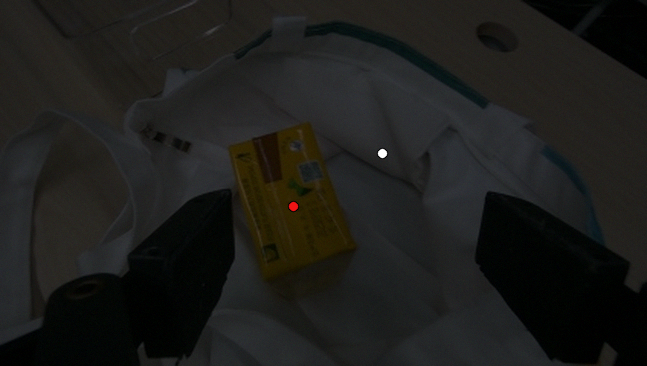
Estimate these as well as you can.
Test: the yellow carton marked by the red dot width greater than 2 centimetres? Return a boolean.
True
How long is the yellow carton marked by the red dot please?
6.1 centimetres.
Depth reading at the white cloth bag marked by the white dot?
25.1 centimetres.
